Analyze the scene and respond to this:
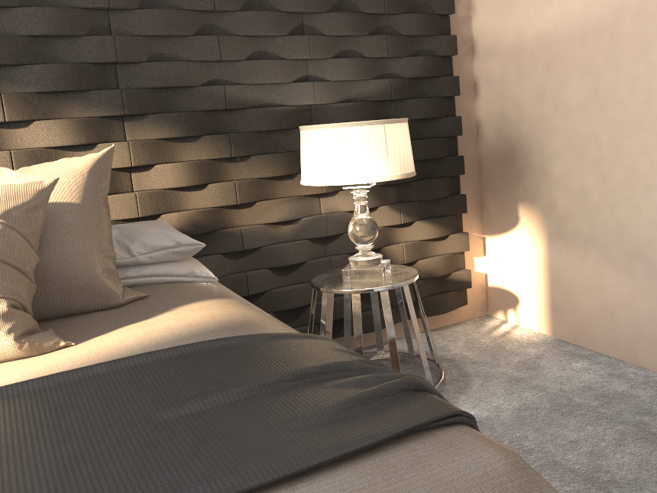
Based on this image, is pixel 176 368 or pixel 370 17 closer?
pixel 176 368

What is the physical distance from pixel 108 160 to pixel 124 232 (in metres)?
0.27

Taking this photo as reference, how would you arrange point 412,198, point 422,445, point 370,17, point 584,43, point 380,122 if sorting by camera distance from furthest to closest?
point 412,198 → point 370,17 → point 584,43 → point 380,122 → point 422,445

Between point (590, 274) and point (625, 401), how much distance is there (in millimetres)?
664

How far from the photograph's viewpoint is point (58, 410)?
4.10 ft

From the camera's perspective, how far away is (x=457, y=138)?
11.1ft

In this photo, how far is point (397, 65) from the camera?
3.18 m

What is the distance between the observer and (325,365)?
1345 mm

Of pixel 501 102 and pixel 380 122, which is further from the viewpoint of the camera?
pixel 501 102

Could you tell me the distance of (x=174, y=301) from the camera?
206cm

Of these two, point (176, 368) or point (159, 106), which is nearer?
point (176, 368)

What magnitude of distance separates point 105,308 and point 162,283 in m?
0.35

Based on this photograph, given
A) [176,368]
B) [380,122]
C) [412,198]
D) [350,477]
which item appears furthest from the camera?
[412,198]

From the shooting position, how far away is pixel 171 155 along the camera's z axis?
2789 mm

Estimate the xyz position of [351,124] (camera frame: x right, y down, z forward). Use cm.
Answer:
(9, -45, 246)

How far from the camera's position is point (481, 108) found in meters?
3.42

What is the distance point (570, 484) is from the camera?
1939mm

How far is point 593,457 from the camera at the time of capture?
2070 millimetres

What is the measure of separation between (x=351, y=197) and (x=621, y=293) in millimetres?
1269

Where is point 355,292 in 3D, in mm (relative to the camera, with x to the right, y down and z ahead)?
(105, 175, 2574)

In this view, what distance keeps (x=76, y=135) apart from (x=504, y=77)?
1.95 metres

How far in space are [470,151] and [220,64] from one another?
139 cm

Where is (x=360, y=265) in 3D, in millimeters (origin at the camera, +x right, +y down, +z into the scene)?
(129, 76, 2707)
